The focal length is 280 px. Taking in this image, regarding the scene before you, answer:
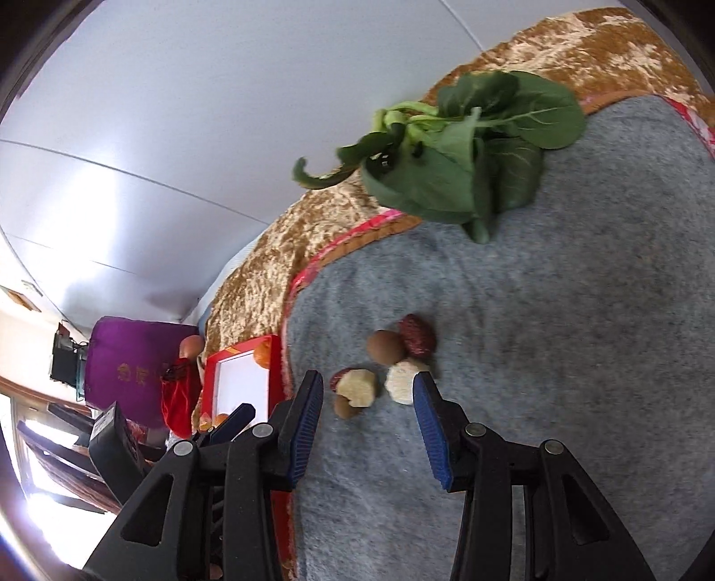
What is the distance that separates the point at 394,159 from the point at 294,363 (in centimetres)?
20.3

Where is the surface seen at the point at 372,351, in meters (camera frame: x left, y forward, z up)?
(-0.005, 0.183, -0.030)

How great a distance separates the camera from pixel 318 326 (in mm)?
248

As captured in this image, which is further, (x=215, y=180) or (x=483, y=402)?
(x=215, y=180)

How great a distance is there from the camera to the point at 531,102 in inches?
4.38

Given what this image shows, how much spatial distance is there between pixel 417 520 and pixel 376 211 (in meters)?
0.25

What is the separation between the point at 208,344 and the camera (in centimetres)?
46.2

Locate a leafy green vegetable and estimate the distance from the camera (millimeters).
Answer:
[465, 157], 112 millimeters

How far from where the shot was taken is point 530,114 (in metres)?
0.12

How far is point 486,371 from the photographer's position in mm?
141

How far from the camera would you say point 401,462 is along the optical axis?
16.7 cm

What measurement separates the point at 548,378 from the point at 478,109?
142mm

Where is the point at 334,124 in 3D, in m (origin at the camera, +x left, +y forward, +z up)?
(0.034, 0.252, 0.200)

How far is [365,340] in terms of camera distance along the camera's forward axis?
208mm

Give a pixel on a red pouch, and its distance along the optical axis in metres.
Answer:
(179,402), 0.432 metres

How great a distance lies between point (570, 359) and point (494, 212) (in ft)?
0.29

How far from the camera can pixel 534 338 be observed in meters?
0.12

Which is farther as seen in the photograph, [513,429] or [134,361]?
[134,361]

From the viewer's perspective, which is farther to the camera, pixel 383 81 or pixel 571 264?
pixel 383 81

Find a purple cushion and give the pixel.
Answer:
[130, 362]
